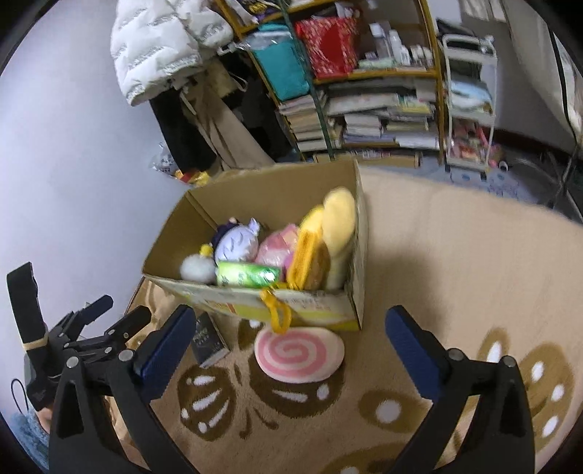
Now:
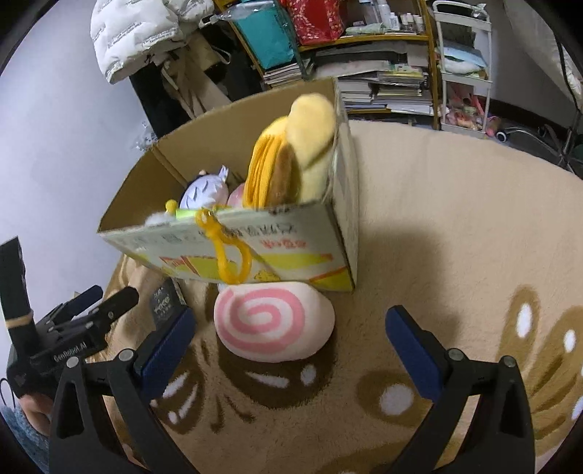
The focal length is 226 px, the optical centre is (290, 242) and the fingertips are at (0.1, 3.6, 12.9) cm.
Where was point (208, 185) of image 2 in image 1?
[243, 238]
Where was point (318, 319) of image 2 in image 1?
[334, 355]
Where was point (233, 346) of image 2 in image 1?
[271, 372]
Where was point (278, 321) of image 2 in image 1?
[305, 356]
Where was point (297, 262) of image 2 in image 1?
[322, 316]
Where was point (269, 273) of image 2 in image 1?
[300, 320]
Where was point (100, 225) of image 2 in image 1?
[144, 266]
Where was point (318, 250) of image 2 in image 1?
[338, 312]
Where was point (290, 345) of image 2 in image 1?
[314, 372]
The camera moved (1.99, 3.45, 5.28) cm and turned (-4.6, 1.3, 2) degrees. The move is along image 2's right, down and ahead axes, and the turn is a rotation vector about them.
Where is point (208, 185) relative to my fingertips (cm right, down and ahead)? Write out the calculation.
Match in image 1: (243, 238)
Lens distortion: too large to triangulate
Estimated depth ≈ 22.1 cm
Right of the camera ≈ -8.7 cm
Down from the camera ≈ -6.0 cm
From the fingertips = (right, down, depth) - fingertips = (-8.7, -6.0, 22.1) - (0.1, 3.6, 12.9) = (-8.8, -9.6, 9.2) cm
Would closing now pinch that exact spot? no
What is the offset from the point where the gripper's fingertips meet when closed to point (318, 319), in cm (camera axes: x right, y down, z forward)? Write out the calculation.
Match in image 1: (334, 355)
Lens distortion: too large to triangulate
Estimated depth ≈ 12.4 cm
Right of the camera ≈ 1.6 cm
Down from the camera ≈ 4.5 cm
From the fingertips = (right, down, depth) - fingertips = (1.6, 4.5, 12.4) - (0.1, 3.6, 12.9) = (1.5, 0.9, -0.5) cm
Would closing now pinch that exact spot? yes
